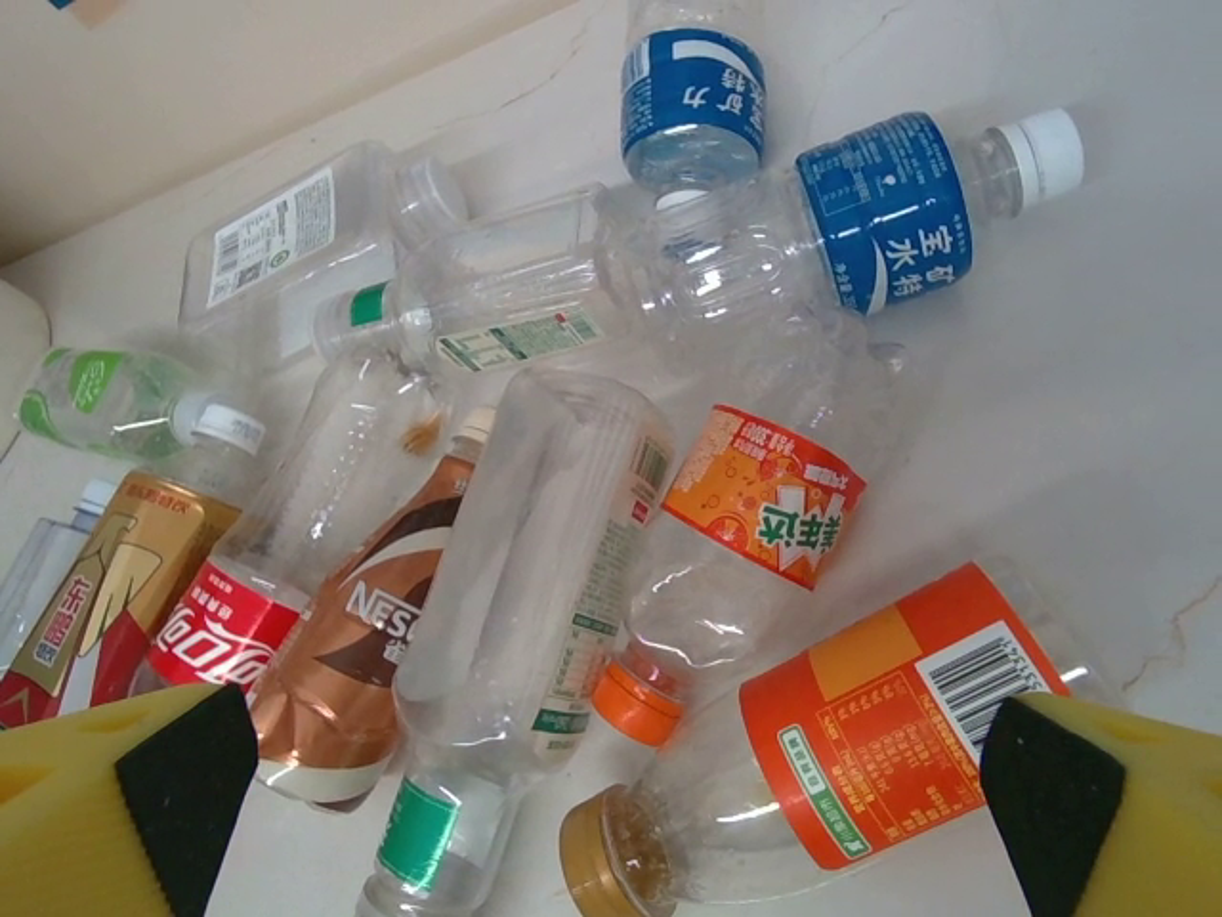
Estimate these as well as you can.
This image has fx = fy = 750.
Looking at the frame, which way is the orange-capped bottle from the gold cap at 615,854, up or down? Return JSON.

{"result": "up"}

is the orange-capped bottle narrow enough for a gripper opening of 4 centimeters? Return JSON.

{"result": false}

